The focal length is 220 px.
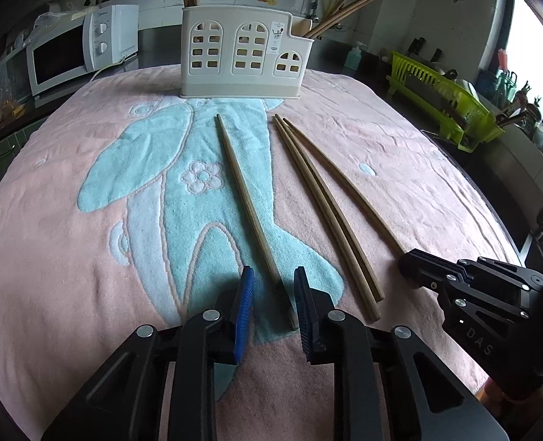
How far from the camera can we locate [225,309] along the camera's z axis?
0.089 metres

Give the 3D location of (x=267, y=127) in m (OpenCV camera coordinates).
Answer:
(-0.005, -0.109, 0.244)

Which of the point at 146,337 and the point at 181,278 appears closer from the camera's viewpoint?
the point at 146,337

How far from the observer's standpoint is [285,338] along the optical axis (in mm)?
111

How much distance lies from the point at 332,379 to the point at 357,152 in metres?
0.237

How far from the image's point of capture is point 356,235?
0.543ft

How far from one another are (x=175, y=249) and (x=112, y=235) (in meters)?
0.052

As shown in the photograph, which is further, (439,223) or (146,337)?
(439,223)

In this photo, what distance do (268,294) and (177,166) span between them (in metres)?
0.135

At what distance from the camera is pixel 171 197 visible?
159mm

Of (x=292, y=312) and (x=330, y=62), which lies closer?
(x=292, y=312)

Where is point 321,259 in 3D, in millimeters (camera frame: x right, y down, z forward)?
(34, 27, 148)

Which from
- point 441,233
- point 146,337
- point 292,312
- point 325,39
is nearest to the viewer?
point 146,337

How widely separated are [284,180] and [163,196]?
103 mm

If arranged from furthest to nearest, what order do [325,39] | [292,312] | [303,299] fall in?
[325,39] > [292,312] > [303,299]

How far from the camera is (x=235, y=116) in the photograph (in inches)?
9.80

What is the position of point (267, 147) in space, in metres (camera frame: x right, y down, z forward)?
(-0.004, -0.075, 0.219)

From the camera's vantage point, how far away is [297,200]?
0.584 ft

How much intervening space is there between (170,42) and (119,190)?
1016mm

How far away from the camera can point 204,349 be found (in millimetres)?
62

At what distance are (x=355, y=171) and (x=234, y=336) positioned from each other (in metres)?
0.200

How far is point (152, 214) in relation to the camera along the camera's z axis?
5.76 inches

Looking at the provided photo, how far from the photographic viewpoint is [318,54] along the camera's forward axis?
914 mm
